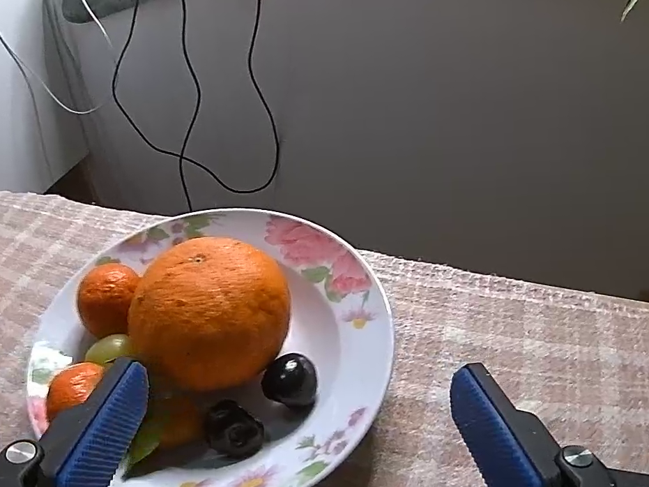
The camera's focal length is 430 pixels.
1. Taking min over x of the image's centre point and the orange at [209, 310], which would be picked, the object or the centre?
the object
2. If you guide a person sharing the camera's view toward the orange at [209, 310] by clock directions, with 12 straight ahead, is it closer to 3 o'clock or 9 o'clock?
9 o'clock
